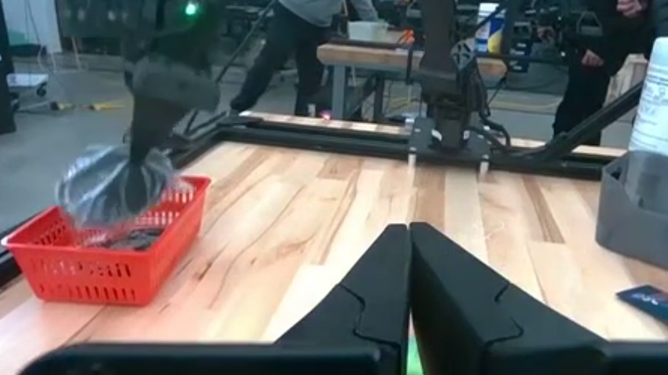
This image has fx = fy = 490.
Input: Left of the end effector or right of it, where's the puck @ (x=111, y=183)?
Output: Left.
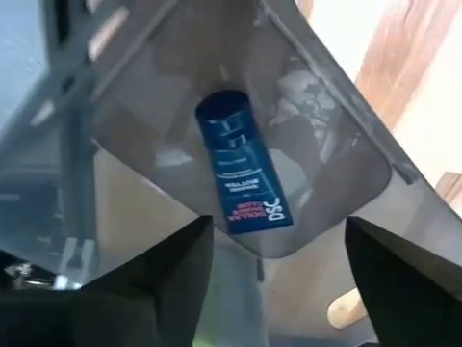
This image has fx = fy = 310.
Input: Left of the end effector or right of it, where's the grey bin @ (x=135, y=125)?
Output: Left.
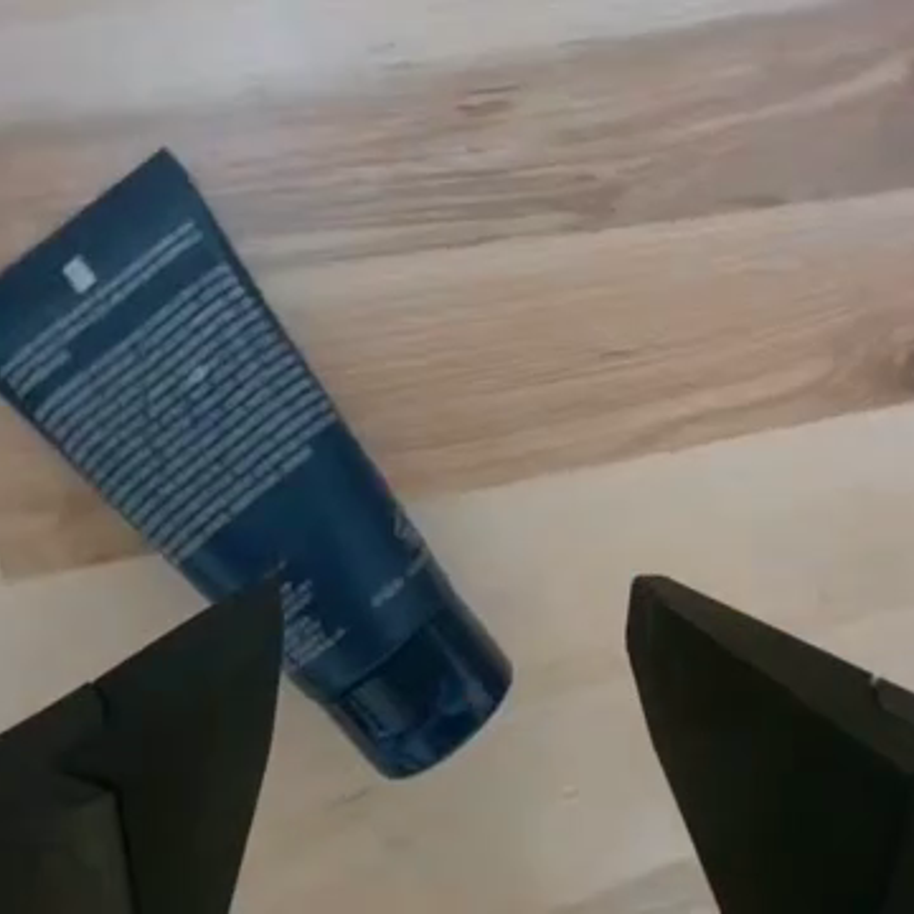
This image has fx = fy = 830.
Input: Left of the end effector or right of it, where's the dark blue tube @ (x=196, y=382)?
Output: Left.
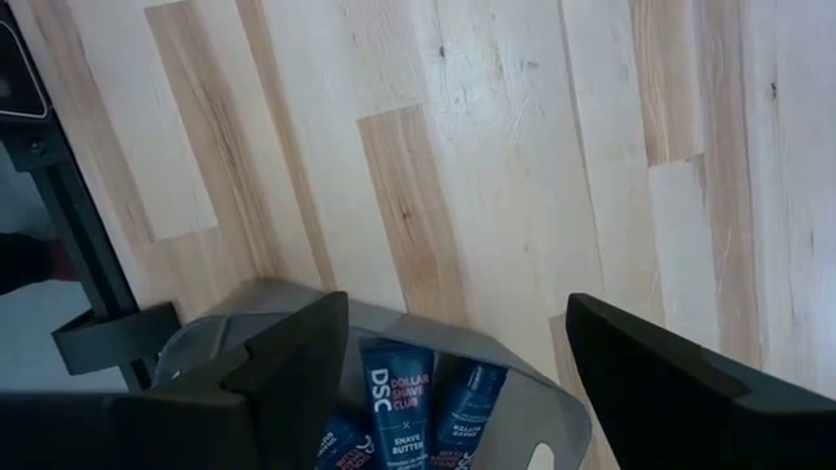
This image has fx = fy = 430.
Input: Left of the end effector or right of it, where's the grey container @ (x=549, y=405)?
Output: Right.
